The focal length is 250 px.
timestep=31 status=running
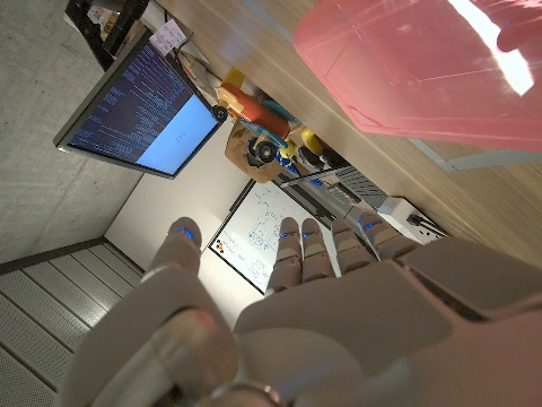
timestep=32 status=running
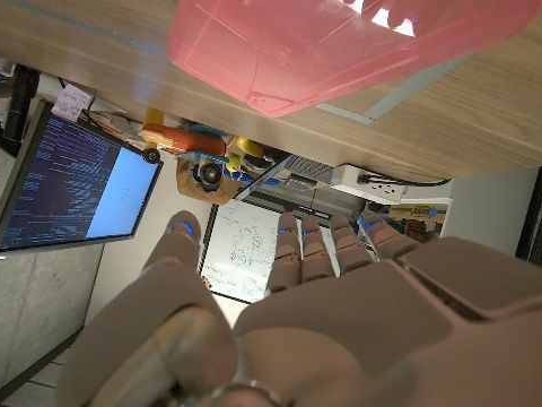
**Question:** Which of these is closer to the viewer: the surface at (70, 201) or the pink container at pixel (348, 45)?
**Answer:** pink container at pixel (348, 45)

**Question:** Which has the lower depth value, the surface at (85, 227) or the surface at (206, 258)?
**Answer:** surface at (85, 227)

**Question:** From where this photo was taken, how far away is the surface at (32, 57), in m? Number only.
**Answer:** 0.470

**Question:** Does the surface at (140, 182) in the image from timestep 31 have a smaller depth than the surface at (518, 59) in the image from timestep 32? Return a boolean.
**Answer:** False

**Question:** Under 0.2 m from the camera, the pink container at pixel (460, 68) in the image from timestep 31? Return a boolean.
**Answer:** True

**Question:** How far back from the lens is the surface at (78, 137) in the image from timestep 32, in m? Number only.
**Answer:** 0.667

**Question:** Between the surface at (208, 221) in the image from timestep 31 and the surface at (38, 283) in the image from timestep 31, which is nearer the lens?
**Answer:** surface at (38, 283) in the image from timestep 31

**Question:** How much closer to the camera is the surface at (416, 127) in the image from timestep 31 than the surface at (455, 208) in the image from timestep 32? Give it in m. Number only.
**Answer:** 1.159

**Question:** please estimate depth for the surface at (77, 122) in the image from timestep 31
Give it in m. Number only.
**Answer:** 0.626

